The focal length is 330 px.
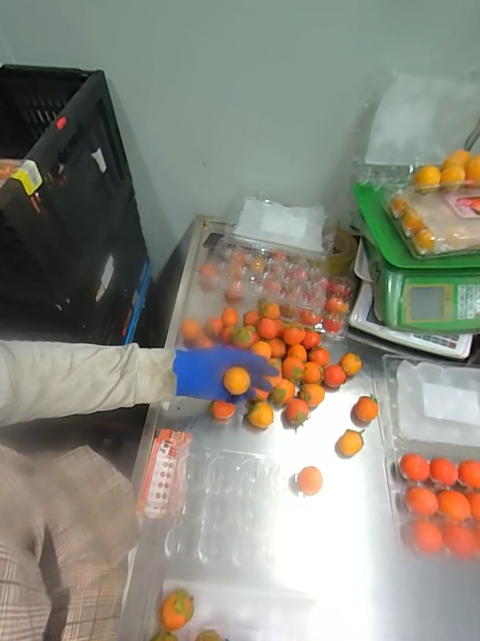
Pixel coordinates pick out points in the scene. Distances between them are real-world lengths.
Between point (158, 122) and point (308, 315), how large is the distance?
0.501 meters

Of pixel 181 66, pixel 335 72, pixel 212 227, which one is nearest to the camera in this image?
pixel 181 66

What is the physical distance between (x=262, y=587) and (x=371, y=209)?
2.067ft

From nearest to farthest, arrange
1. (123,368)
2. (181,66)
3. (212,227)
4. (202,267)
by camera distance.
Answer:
1. (123,368)
2. (181,66)
3. (202,267)
4. (212,227)

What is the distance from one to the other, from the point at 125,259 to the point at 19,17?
17.15 inches

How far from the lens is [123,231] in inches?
30.18

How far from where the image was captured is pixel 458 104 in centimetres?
59.3

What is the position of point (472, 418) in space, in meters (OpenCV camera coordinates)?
(0.403, 0.170, 0.566)

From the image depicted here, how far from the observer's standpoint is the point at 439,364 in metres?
0.595

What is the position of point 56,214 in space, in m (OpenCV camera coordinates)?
(-0.279, -0.161, 0.496)

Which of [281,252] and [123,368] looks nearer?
[123,368]

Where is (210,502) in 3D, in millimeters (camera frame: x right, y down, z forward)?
(-43, 266, 476)

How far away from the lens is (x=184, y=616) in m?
0.399

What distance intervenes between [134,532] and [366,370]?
18.70 inches

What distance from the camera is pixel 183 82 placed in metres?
0.519

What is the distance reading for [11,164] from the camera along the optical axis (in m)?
0.553

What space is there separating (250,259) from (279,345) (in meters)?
0.203

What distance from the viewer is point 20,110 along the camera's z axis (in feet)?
2.027

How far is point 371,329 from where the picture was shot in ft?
2.152

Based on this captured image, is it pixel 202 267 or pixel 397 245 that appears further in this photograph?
pixel 202 267

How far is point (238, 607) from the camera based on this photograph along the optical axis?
0.416 m

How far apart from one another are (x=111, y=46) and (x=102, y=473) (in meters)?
0.658

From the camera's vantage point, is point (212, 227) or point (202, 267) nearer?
point (202, 267)
